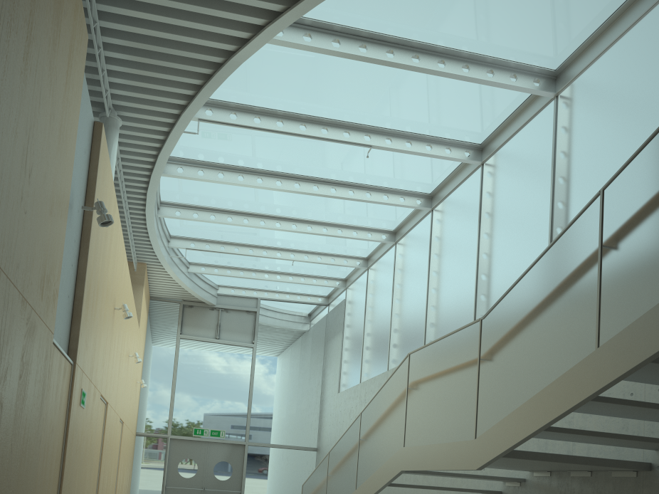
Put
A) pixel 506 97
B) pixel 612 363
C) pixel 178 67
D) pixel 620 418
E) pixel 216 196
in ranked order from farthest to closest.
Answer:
pixel 216 196 > pixel 506 97 > pixel 178 67 > pixel 620 418 > pixel 612 363

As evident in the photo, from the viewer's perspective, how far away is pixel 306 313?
1688 cm

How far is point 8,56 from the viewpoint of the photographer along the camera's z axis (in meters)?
2.83

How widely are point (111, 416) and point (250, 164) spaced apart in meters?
4.36

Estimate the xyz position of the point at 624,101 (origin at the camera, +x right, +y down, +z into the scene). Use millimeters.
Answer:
(2879, -1353, 6528)

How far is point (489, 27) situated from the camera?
7125 millimetres

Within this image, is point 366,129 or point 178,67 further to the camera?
point 366,129

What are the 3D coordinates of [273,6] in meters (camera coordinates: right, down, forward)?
(-0.48, -2.00, 6.13)

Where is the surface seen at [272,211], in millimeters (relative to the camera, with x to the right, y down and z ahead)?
(-1029, -604, 11705)

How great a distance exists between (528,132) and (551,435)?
4.89 metres

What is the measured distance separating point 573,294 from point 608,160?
10.2 feet

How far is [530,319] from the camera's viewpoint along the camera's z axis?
4.30m

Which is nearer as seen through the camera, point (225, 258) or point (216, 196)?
point (216, 196)

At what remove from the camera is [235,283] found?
16.3m

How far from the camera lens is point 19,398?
3129 millimetres

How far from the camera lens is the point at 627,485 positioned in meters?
4.93

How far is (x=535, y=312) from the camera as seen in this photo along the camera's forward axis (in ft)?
14.0

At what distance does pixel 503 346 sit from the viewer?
4.57 meters

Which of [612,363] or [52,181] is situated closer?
[612,363]

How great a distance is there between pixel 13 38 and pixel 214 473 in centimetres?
1365

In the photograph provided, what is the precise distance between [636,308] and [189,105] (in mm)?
5593

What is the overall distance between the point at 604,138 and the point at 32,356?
19.0 ft

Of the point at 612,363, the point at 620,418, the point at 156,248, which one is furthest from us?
the point at 156,248
